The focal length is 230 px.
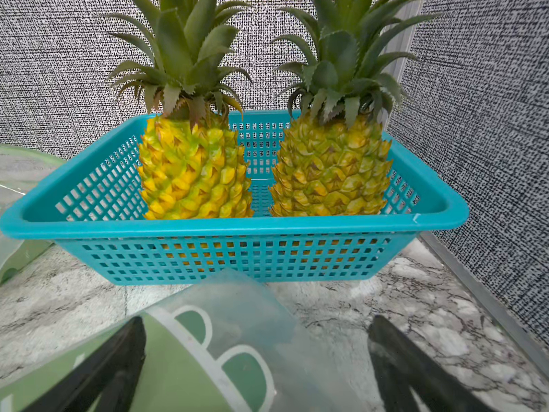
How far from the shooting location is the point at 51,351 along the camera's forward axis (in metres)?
0.189

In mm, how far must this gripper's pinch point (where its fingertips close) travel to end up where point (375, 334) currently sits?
49

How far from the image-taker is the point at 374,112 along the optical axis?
0.171 meters

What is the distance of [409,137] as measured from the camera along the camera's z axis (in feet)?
1.396

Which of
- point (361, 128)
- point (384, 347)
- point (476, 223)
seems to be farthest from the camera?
point (476, 223)

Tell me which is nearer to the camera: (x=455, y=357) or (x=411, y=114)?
(x=455, y=357)

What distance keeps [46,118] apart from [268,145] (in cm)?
44.0

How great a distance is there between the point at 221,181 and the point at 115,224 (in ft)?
0.281

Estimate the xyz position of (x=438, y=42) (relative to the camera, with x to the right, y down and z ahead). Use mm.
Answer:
(241, -226, 354)

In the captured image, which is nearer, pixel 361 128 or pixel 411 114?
pixel 361 128

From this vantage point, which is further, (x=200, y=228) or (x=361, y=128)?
(x=361, y=128)

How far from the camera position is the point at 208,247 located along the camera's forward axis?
18.7 centimetres

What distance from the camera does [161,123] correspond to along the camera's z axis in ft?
0.581

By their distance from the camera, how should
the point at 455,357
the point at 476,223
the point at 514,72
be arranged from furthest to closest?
the point at 476,223
the point at 514,72
the point at 455,357

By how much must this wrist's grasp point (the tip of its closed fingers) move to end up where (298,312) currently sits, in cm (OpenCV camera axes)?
(2.8, 4.7, 12.9)

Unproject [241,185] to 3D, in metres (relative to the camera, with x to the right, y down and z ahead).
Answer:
(-0.033, -0.019, 0.219)

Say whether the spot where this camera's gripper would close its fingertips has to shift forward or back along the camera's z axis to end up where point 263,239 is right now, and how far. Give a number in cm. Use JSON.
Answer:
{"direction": "forward", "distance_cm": 8.6}

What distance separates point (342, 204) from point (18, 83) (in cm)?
59.2

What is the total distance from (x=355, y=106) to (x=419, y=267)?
198 mm

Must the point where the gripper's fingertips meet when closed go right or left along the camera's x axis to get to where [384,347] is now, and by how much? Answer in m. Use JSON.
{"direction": "right", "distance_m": 0.049}

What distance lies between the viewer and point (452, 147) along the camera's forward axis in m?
0.347

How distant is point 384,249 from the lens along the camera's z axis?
20.9 cm

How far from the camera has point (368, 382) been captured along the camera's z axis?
18.4 cm

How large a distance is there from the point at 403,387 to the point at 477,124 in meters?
0.342

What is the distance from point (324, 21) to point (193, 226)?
15.9 cm

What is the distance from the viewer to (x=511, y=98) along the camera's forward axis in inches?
10.72

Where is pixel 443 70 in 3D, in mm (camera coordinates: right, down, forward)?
(244, -184, 348)
